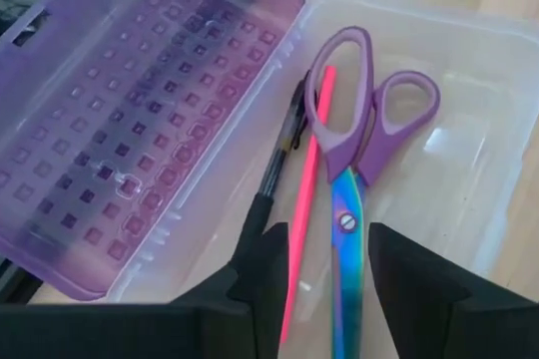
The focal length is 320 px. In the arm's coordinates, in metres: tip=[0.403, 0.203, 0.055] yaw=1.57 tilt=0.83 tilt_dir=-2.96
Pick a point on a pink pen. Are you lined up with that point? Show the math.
Pink pen: at (308, 199)
Going straight down, the gripper lands at: (343, 268)
Gap right in the picture: about -0.016 m
Gap up in the picture: about 0.036 m
Picture right, in the arm's axes = (cos(yaw), sin(yaw)) = (cos(1.57), sin(1.57)) = (0.001, 1.000)
Picture up, in the arm's axes = (-sin(yaw), cos(yaw)) = (-1.000, 0.001)
Move = gap right * picture right + gap up * picture up = -0.016 * (0.001, 1.000) + 0.036 * (-1.000, 0.001) = (-0.036, -0.016) m
Target = tip + move = (0.403, 0.203) + (-0.036, -0.016) = (0.367, 0.187) m
Length of the move = sqrt((-0.036)^2 + (-0.016)^2) = 0.039 m
Lined up (within 0.02 m)? 0.039 >= 0.02, so no
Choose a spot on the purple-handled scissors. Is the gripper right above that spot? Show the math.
Purple-handled scissors: at (353, 150)
Going straight down, the gripper lands at: (343, 268)
Gap right in the picture: about 0.010 m
Gap up in the picture: about 0.059 m
Picture right, in the arm's axes = (cos(yaw), sin(yaw)) = (cos(1.57), sin(1.57)) = (0.001, 1.000)
Picture up, in the arm's axes = (-sin(yaw), cos(yaw)) = (-1.000, 0.001)
Move = gap right * picture right + gap up * picture up = 0.010 * (0.001, 1.000) + 0.059 * (-1.000, 0.001) = (-0.059, 0.010) m
Target = tip + move = (0.403, 0.203) + (-0.059, 0.010) = (0.344, 0.213) m
Length of the move = sqrt((-0.059)^2 + 0.010^2) = 0.060 m
Lined up (within 0.02 m)? 0.060 >= 0.02, so no
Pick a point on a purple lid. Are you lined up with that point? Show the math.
Purple lid: at (119, 130)
Going straight down, the gripper lands at: (343, 268)
Gap right in the picture: about -0.133 m
Gap up in the picture: about 0.089 m
Picture right, in the arm's axes = (cos(yaw), sin(yaw)) = (cos(1.57), sin(1.57)) = (0.001, 1.000)
Picture up, in the arm's axes = (-sin(yaw), cos(yaw)) = (-1.000, 0.001)
Move = gap right * picture right + gap up * picture up = -0.133 * (0.001, 1.000) + 0.089 * (-1.000, 0.001) = (-0.089, -0.133) m
Target = tip + move = (0.403, 0.203) + (-0.089, -0.133) = (0.314, 0.070) m
Length of the move = sqrt((-0.089)^2 + (-0.133)^2) = 0.160 m
Lined up (within 0.02 m)? 0.160 >= 0.02, so no
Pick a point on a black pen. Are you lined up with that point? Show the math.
Black pen: at (277, 159)
Going straight down, the gripper lands at: (343, 268)
Gap right in the picture: about -0.033 m
Gap up in the picture: about 0.062 m
Picture right, in the arm's axes = (cos(yaw), sin(yaw)) = (cos(1.57), sin(1.57)) = (0.001, 1.000)
Picture up, in the arm's axes = (-sin(yaw), cos(yaw)) = (-1.000, 0.001)
Move = gap right * picture right + gap up * picture up = -0.033 * (0.001, 1.000) + 0.062 * (-1.000, 0.001) = (-0.062, -0.033) m
Target = tip + move = (0.403, 0.203) + (-0.062, -0.033) = (0.341, 0.170) m
Length of the move = sqrt((-0.062)^2 + (-0.033)^2) = 0.070 m
Lined up (within 0.02 m)? 0.070 >= 0.02, so no
